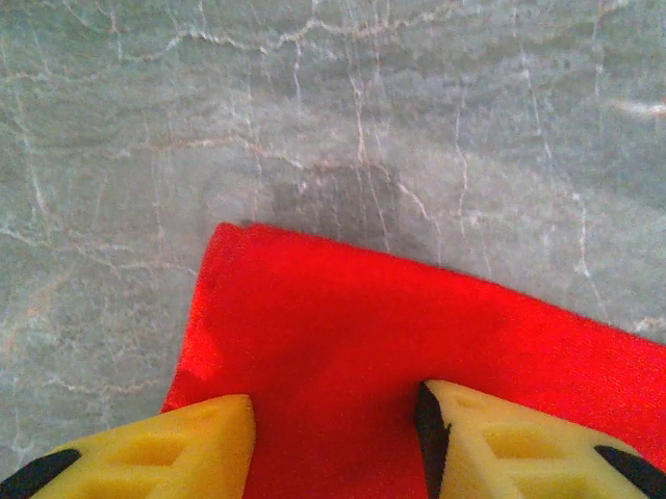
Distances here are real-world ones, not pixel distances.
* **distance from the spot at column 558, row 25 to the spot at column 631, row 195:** 0.041 meters.
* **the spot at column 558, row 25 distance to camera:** 0.087 meters.
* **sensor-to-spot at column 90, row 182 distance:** 0.091 meters.
